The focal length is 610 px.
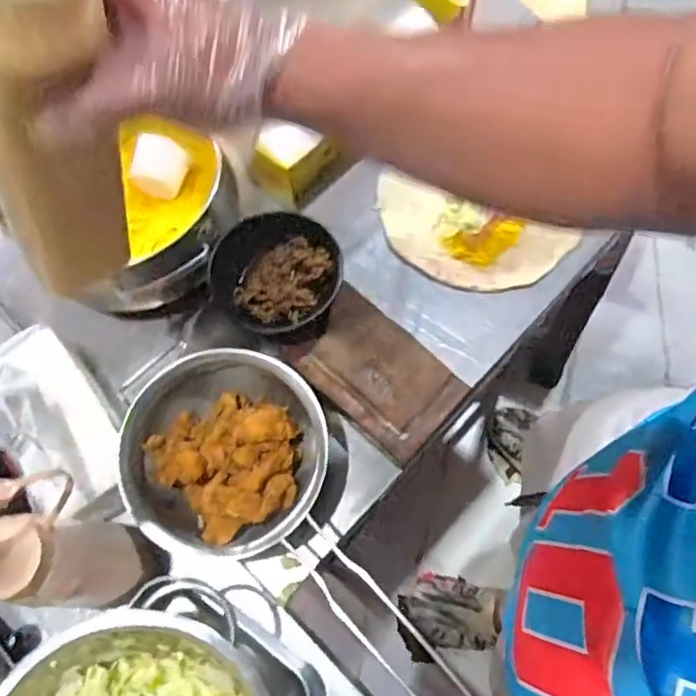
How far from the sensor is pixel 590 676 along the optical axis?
30.2cm

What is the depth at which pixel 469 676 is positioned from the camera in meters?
1.27

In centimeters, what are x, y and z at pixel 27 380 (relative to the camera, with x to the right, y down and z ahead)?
(-32.3, 3.3, 61.1)

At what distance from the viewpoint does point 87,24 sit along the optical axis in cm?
28.1

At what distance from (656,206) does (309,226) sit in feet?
1.29

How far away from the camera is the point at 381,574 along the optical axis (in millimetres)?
1390

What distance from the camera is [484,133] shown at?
0.38 metres

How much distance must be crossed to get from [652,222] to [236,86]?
0.866 ft

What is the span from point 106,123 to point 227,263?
36.4 centimetres

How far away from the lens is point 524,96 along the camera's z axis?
0.38 meters

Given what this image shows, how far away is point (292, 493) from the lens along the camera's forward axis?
0.59 m

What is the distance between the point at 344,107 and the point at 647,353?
147.4 centimetres

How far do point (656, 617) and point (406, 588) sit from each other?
1.16m

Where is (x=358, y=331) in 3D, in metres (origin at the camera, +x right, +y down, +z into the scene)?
(0.012, -0.019, 0.696)

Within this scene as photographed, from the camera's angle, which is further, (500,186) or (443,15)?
(443,15)

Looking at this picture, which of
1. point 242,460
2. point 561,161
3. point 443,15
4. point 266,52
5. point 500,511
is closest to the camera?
point 266,52

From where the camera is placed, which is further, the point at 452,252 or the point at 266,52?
the point at 452,252

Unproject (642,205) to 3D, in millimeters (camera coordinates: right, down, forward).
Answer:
(183, -88, 378)

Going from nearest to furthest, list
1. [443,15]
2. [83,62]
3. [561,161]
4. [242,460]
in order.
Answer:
1. [83,62]
2. [561,161]
3. [242,460]
4. [443,15]

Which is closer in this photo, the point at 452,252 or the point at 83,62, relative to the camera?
the point at 83,62

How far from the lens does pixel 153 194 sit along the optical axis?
2.390 ft

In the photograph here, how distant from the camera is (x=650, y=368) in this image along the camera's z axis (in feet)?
5.28

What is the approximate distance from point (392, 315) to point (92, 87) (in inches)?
17.61
